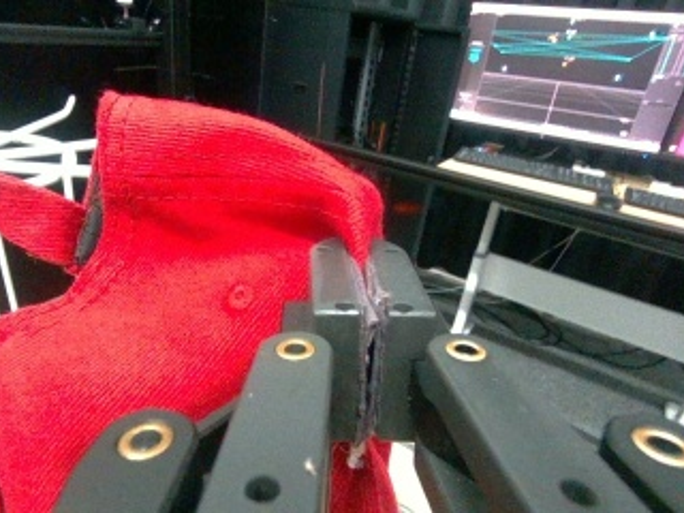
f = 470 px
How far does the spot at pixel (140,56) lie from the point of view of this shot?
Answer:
Approx. 1.3 meters
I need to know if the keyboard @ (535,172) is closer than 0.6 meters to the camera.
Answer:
No
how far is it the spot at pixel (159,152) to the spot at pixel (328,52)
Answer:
Approx. 1.5 meters
